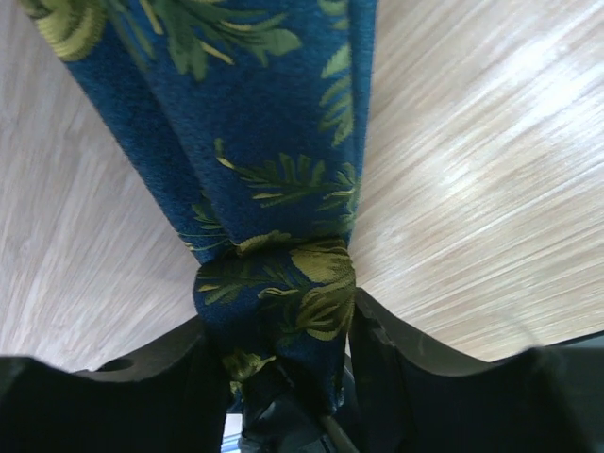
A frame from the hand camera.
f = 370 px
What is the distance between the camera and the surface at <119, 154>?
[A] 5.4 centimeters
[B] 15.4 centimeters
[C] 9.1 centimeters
C
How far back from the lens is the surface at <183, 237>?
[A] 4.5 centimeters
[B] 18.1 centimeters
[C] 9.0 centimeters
C
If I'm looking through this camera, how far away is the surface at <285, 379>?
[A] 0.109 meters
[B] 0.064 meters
A
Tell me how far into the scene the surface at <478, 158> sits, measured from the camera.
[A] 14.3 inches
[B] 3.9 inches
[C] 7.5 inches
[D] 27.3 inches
B
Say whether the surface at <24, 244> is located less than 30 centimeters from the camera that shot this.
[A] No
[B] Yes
B
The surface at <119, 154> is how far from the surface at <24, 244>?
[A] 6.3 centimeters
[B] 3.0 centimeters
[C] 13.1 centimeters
A
